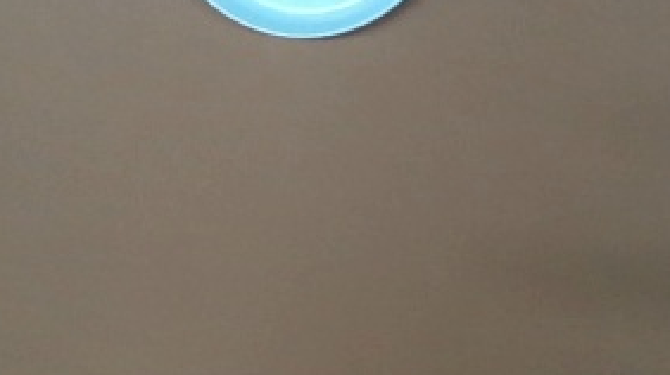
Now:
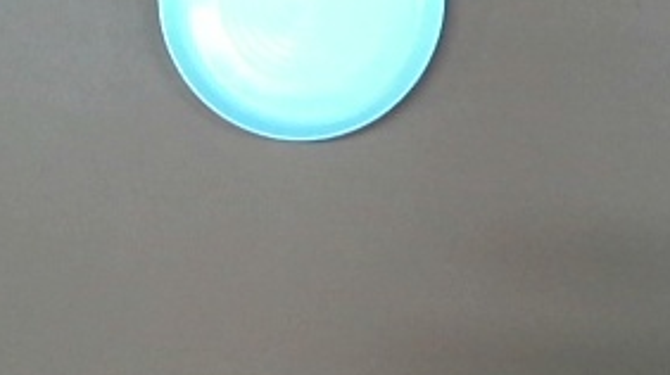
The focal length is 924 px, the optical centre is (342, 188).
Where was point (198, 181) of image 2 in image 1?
[193, 73]
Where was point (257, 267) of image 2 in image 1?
[250, 163]
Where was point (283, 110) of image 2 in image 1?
[281, 4]
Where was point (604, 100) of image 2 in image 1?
[623, 10]
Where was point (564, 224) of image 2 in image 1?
[569, 139]
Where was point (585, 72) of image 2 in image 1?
out of view
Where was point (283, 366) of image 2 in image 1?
[273, 264]
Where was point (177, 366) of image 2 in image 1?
[167, 257]
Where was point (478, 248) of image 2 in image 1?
[477, 158]
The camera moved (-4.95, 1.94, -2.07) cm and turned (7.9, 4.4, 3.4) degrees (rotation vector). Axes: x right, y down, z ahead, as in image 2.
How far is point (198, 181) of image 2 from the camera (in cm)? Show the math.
Match in image 1: (193, 73)
Lens distortion: small
Corrected for the turn = (193, 73) rotated by (-7.9, -4.4, -3.4) degrees = (118, 211)
Disparity in x = 118 - 198 = -80 px
Pixels from centre = 118 - 342 = -224 px
Depth = (focal length * move right - pixels from centre * move ahead) / disparity = (924 * (-4.95) - (-224) * (-2.07)) / (-80) = (-4573.8 - 463.68) / (-80) = -5037.48 / (-80) = 63.0 cm
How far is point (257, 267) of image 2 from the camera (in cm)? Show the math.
Match in image 1: (250, 163)
Lens distortion: small
Corrected for the turn = (250, 163) rotated by (-7.9, -4.4, -3.4) degrees = (179, 299)
Disparity in x = 179 - 257 = -78 px
Pixels from centre = 179 - 342 = -163 px
Depth = (focal length * move right - pixels from centre * move ahead) / disparity = (924 * (-4.95) - (-163) * (-2.07)) / (-78) = (-4573.8 - 337.41) / (-78) = -4911.21 / (-78) = 63.0 cm
